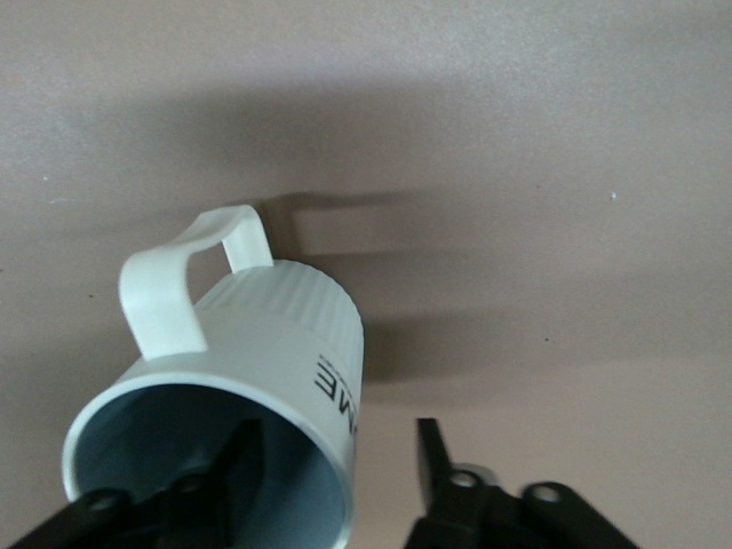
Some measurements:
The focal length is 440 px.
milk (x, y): no milk visible
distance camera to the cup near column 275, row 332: 0.14 metres
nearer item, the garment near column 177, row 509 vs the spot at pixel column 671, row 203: not in frame
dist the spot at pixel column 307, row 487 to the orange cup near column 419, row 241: no orange cup in this image
